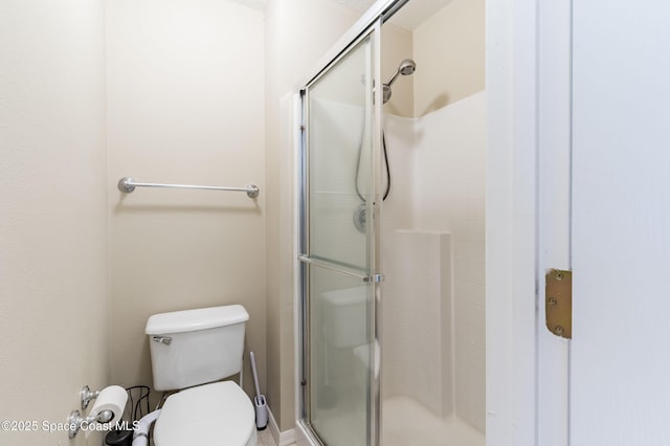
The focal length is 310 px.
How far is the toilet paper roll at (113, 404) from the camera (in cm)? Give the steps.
Edge pixels: (122, 387), (102, 426)
Actual size ≈ 12.6 cm
Size in pixels = √((122 − 102)² + (426 − 387)²) = 44 px
Depth = focal length × actual size ÷ size in pixels = 310 × 12.6 ÷ 44 = 88.8 cm
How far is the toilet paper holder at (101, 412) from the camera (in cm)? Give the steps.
Edge pixels: (69, 415), (123, 415)
Actual size ≈ 15.2 cm
Size in pixels = 123 − 69 = 54 px
Depth = focal length × actual size ÷ size in pixels = 310 × 15.2 ÷ 54 = 87.3 cm
